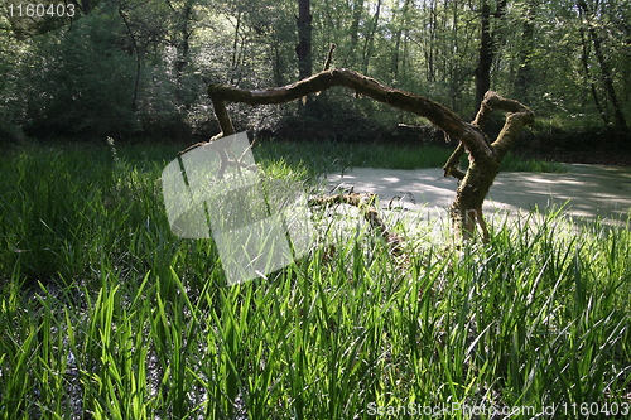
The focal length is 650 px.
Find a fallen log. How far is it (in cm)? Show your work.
Position in the image: (418, 106)
Endpoints: (208, 86), (501, 159)
Span in the image = √((501 - 208)² + (159 - 86)²) = 302 px
Actual span ≈ 210.0 cm
Depth = focal length · actual span / span in the image = 650 · 210.0 / 302 = 452.0 cm
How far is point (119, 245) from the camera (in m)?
4.382
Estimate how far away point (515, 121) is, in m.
4.659
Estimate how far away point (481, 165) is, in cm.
441.8
